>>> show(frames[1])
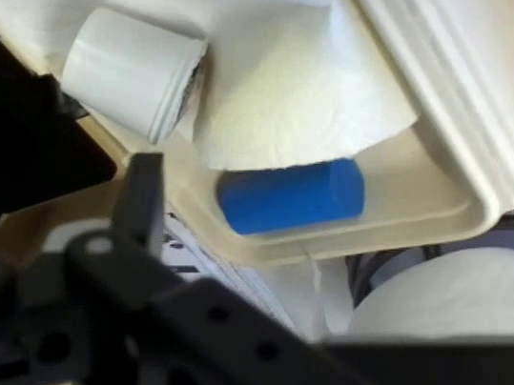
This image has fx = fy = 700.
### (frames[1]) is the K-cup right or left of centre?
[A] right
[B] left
B

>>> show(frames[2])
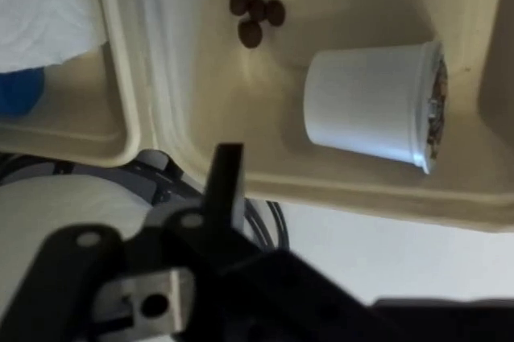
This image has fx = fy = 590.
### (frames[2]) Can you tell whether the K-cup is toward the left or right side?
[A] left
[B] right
B

